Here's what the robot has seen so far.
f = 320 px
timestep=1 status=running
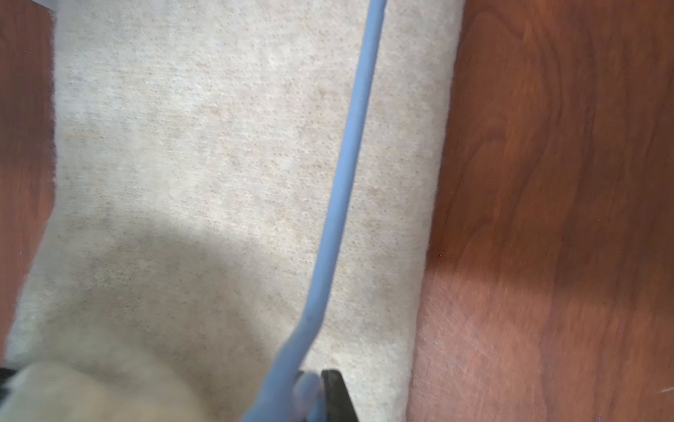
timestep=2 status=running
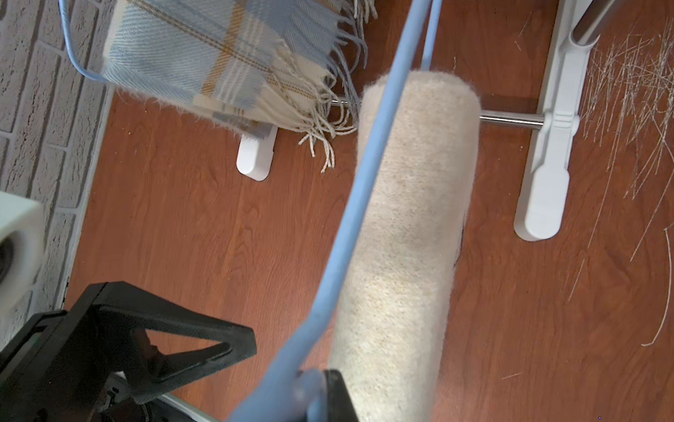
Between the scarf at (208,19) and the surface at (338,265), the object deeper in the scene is the scarf at (208,19).
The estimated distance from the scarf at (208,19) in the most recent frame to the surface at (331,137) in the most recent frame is 0.242 m.
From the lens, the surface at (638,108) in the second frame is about 0.371 m away.
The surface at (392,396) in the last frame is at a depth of 0.167 m.
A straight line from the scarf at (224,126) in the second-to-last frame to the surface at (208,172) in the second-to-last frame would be 0.022 m long.
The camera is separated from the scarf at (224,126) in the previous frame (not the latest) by 0.146 m.
